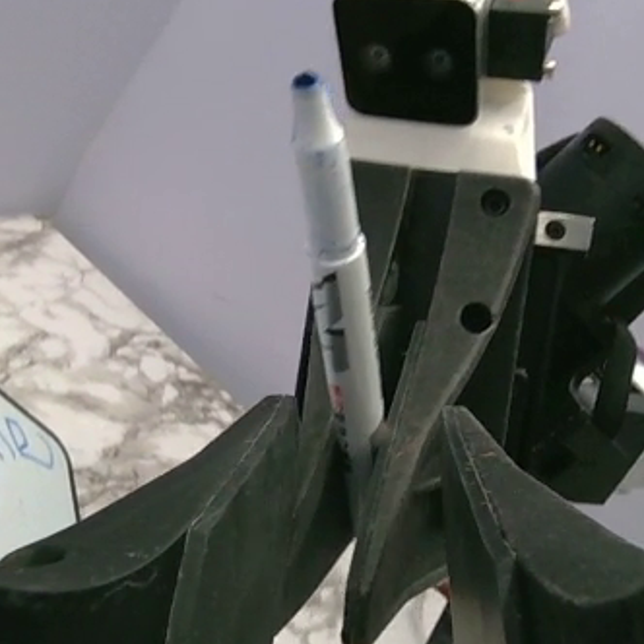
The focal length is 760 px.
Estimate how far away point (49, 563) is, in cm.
7.2
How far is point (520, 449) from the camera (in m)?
0.25
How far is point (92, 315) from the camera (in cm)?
89.3
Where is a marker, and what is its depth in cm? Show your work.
Position in the image: (342, 301)
Endpoints: (313, 277), (366, 270)
Size in the image = √((366 - 313)² + (277 - 270)²) = 53 px
True size ≈ 1.1 cm
Depth = focal length · true size / size in the image = 760 · 1.1 / 53 = 15.8 cm
